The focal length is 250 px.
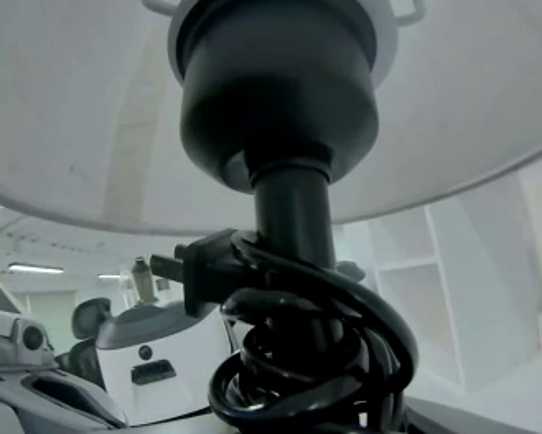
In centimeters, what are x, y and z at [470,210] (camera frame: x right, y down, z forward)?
(33.0, -2.4, 33.4)

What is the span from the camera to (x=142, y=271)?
1.142 meters

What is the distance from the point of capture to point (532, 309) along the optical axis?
0.282 meters

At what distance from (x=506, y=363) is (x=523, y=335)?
2.72 inches

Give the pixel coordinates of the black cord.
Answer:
(310,350)

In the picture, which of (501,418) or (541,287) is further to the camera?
(541,287)

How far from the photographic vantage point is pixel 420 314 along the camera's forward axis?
1.772ft

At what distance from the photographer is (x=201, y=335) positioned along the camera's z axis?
2.978 ft

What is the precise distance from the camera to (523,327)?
0.274 m

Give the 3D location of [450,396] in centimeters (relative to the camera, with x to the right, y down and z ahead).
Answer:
(28.4, 30.0, 27.3)

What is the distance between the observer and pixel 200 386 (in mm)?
806

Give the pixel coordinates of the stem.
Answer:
(294, 212)

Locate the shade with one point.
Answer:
(516, 18)

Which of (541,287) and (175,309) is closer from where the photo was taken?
(541,287)

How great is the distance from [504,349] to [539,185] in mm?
329

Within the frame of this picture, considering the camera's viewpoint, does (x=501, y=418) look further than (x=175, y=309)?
No

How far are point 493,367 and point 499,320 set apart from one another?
86 millimetres

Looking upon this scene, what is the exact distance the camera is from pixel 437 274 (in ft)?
1.866

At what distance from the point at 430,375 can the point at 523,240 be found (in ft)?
1.114

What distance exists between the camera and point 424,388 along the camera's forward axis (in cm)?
33.2
